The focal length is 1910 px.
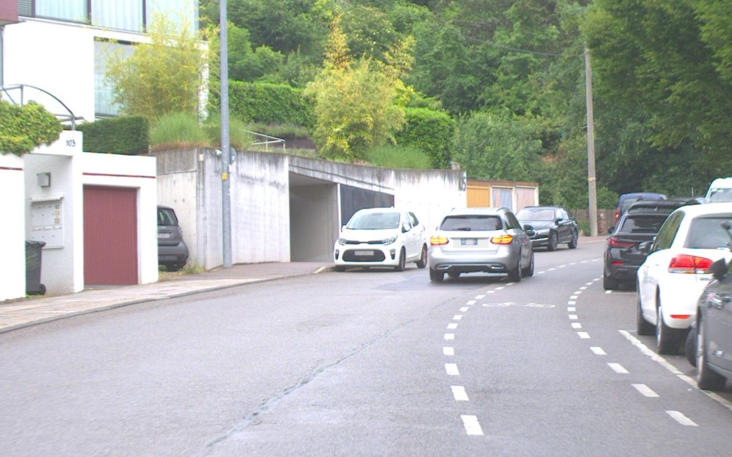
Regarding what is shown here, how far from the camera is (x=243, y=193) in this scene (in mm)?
44298

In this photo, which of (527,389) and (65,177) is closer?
(527,389)

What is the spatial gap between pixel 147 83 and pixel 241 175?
17.7 ft

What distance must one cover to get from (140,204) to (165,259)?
1.27 metres

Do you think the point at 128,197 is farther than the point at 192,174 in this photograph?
No

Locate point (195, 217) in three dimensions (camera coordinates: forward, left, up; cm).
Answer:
(4418, 395, 25)

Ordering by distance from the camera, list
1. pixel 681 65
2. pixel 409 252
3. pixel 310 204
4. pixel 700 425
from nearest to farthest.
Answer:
pixel 700 425
pixel 681 65
pixel 409 252
pixel 310 204

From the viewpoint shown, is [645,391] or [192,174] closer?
[645,391]

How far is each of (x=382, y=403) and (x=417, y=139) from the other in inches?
2131

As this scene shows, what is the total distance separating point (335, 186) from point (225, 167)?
1184 centimetres

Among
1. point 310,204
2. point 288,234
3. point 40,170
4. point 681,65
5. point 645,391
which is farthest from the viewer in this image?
point 310,204

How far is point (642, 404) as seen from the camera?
562 inches

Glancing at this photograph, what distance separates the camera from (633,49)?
138 ft

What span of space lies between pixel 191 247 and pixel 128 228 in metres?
3.86

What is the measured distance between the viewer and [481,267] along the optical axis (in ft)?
119

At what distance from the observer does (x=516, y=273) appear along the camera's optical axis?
121ft

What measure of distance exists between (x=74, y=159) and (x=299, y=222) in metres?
15.3

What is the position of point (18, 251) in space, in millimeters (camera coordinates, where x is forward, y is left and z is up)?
(31656, 5751, -375)

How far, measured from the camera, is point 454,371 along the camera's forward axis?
16.7 meters

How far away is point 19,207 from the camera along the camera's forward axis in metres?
31.7

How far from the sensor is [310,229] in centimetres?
5629

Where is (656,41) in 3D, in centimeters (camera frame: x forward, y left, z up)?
(3743, -570, 365)

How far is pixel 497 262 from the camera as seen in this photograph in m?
36.1
